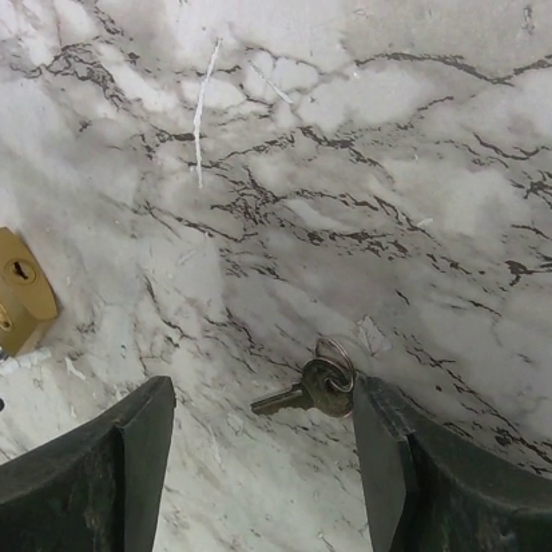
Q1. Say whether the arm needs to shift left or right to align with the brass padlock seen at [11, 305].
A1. Left

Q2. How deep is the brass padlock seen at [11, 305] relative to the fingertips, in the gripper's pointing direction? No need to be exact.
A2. 7 centimetres

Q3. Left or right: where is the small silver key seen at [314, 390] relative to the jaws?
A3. Right

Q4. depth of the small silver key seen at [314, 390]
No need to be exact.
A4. 16 centimetres

